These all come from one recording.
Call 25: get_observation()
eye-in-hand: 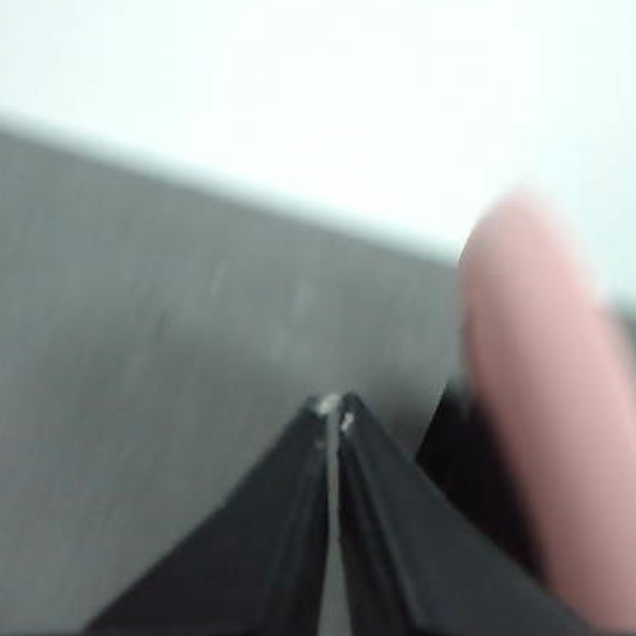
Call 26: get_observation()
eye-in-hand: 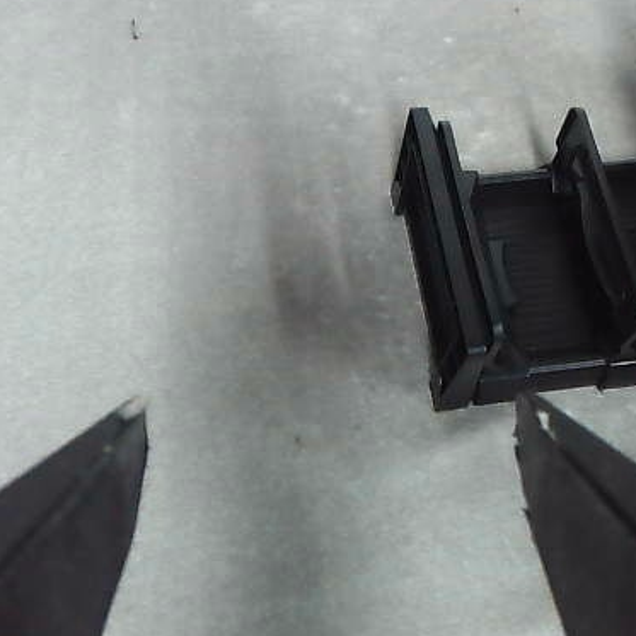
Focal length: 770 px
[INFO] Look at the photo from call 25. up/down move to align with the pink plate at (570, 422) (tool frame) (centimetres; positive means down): +6.3
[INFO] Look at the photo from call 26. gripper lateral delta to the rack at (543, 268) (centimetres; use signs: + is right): +10.7
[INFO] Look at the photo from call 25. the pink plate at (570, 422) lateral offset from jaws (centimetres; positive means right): +7.0
